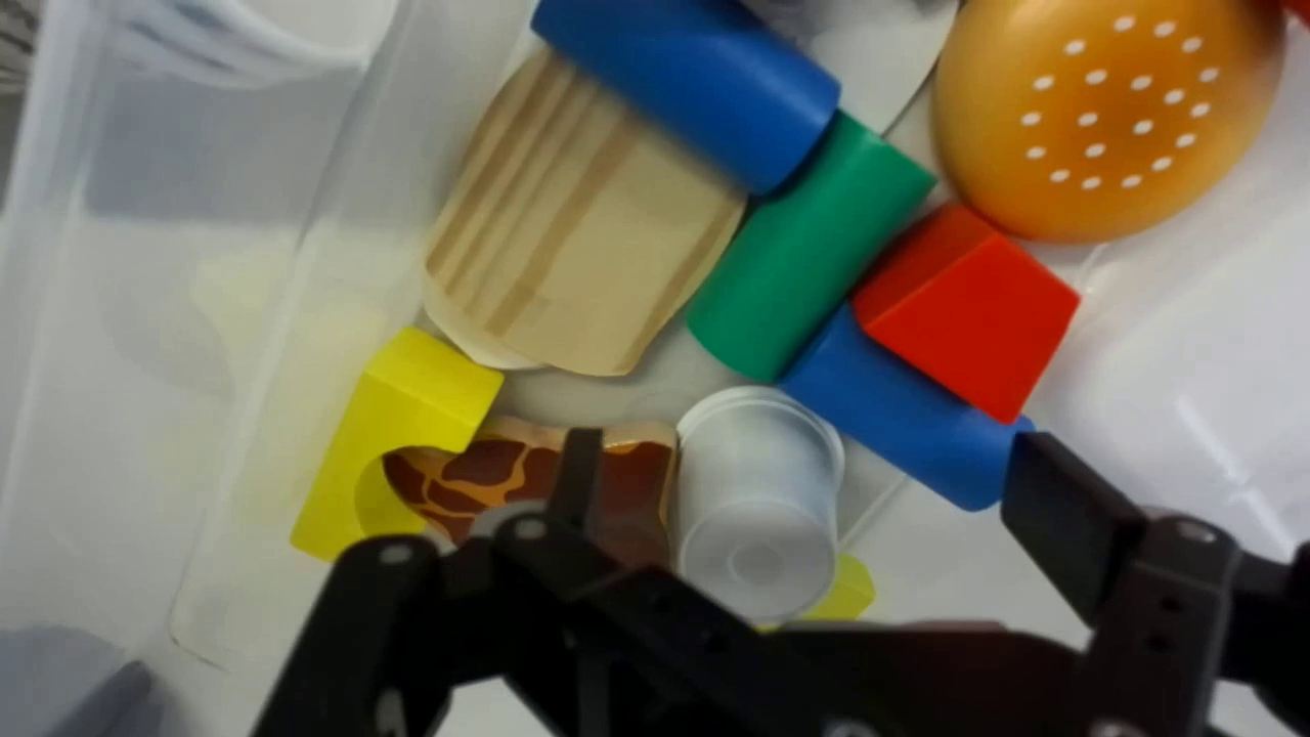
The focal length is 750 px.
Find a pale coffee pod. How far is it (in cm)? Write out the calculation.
Position in the image: (757, 511)
Endpoints: (673, 500), (838, 510)
Apparent size = √((838 - 673)² + (510 - 500)²) = 165 px
Actual size ≈ 3.9 cm
Distance = focal length × actual size / apparent size = 750 × 3.9 / 165 = 17.7 cm
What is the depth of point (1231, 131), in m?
0.157
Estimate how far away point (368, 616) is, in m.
0.094
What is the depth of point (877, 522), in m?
0.227
